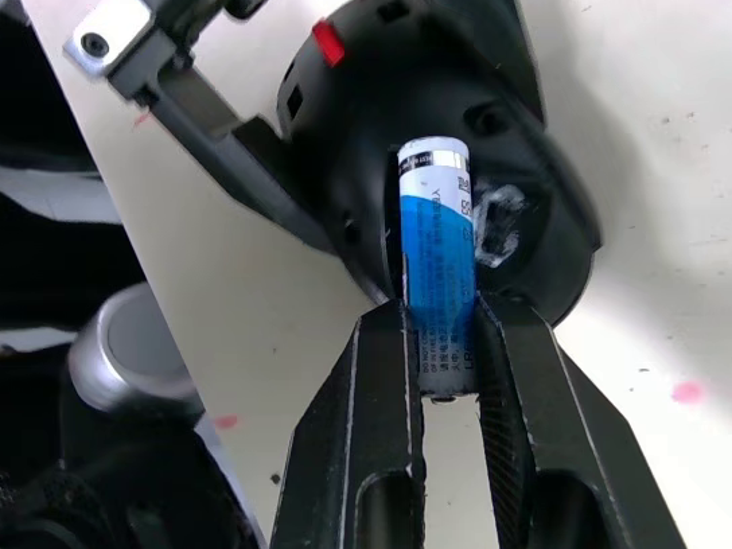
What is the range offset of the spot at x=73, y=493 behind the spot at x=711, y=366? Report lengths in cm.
14.3
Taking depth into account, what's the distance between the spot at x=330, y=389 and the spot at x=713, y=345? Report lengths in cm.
10.1
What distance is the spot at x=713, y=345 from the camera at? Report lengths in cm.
12.1
